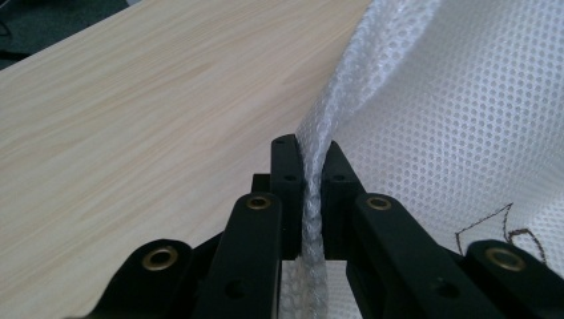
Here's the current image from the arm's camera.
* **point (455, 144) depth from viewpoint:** 0.17 meters
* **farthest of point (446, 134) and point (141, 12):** Point (141, 12)
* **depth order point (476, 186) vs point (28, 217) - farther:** Point (28, 217)
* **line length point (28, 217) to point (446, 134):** 0.29 meters
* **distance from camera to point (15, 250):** 0.20 meters
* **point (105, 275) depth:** 0.19 meters
